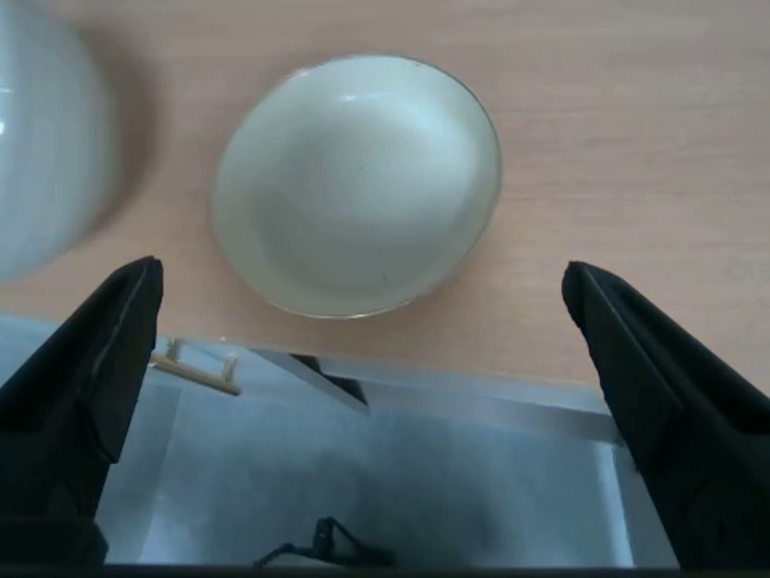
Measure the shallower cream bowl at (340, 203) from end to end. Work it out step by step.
True size ≈ 15.4 cm
Edge pixels: (260, 294), (451, 78)
Apparent size = √((451 - 260)² + (294 - 78)²) = 288 px
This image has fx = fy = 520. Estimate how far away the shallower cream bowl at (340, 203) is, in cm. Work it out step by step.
Distance from the camera = focal length × true size / apparent size = 520 × 15.4 / 288 = 27.8 cm
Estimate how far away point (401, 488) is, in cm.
91.6
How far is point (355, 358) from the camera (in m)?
0.251
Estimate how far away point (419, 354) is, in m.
0.240
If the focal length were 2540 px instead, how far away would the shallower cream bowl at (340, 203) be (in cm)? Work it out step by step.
Distance from the camera = focal length × true size / apparent size = 2540 × 15.4 / 288 = 135.8 cm
